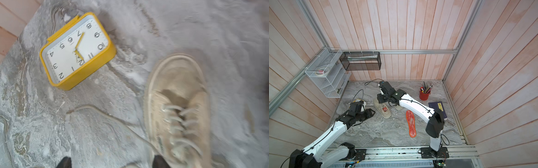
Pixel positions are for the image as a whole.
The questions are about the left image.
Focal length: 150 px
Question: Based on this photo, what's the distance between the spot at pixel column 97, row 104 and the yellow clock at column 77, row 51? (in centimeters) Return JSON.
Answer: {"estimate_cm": 11.0}

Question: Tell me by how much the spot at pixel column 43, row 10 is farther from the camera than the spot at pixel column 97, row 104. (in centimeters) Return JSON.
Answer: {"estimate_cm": 7.4}

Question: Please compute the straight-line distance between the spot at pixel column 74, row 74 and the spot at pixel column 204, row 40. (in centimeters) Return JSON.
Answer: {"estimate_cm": 25.2}

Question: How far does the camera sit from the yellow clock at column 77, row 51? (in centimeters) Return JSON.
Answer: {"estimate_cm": 30.3}

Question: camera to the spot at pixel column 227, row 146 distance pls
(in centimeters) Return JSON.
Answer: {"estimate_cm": 26.6}

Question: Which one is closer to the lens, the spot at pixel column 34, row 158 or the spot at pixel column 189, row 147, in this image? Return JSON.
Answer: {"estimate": "spot at pixel column 189, row 147"}

